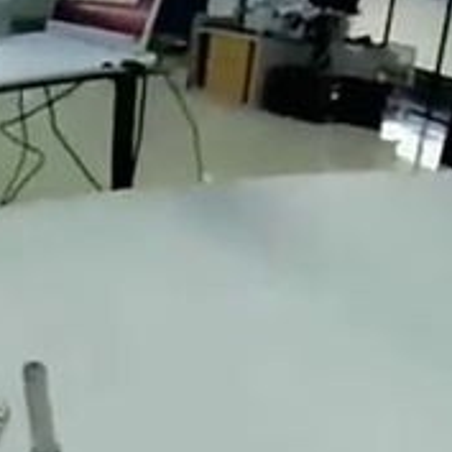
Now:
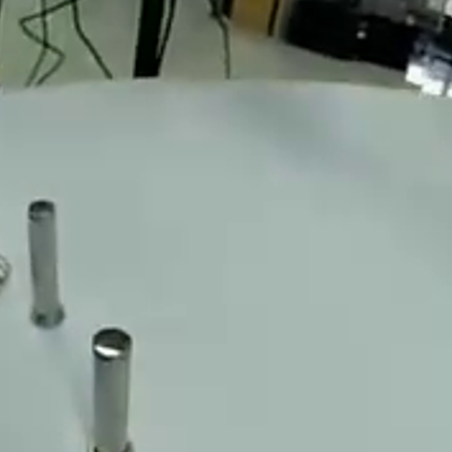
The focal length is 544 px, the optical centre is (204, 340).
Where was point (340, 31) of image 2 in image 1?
[314, 95]
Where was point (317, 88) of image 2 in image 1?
[287, 181]
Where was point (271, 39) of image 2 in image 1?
[246, 106]
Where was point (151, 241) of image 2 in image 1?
[134, 371]
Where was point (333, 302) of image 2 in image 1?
[299, 418]
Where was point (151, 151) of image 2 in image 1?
[131, 273]
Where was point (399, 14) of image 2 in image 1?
[370, 72]
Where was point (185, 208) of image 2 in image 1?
[163, 333]
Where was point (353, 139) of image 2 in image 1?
[321, 236]
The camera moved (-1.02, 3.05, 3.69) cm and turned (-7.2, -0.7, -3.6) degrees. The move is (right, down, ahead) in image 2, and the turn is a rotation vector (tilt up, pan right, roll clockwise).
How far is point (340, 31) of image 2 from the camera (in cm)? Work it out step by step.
Match in image 1: (314, 95)
Lens distortion: too large to triangulate
Estimated depth ≈ 418.4 cm
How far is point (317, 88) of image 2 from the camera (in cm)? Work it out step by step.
Match in image 1: (287, 181)
Lens distortion: too large to triangulate
Estimated depth ≈ 63.3 cm
